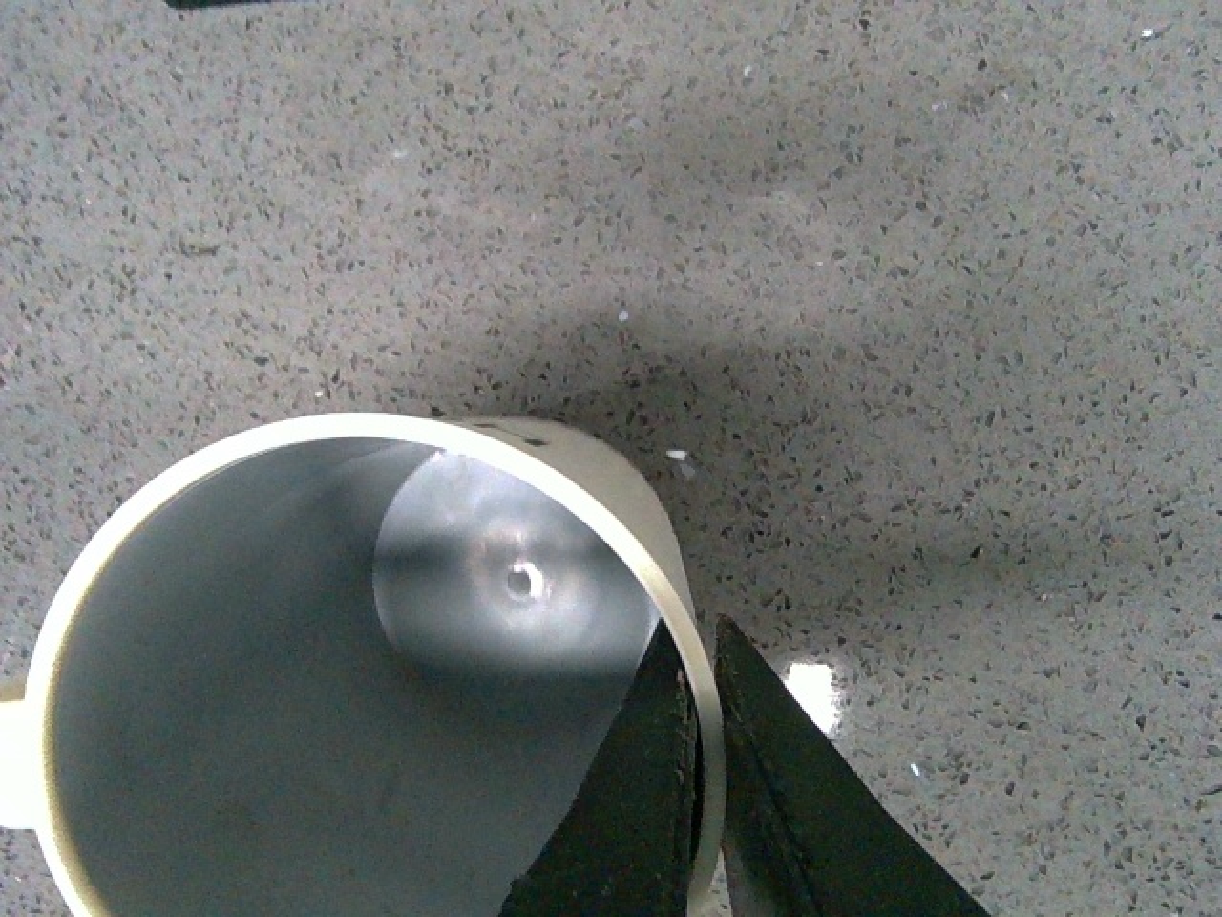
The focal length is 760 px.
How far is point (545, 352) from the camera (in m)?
0.187
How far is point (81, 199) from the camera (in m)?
0.200
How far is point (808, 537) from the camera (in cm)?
17.9
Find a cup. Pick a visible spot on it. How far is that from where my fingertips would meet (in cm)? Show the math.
Where the fingertips would meet: pixel (672, 638), depth ≈ 10.0 cm
Cup: pixel (333, 667), depth ≈ 14.9 cm
Ahead = object depth - fingertip depth = 14.9 - 10.0 = 4.9 cm
Right of the fingertips ≈ -6.3 cm
Down from the fingertips ≈ 1.7 cm
Distance = √(ahead² + right² + down²) = √(4.9² + (-6.3)² + 1.7²) = 8.2 cm
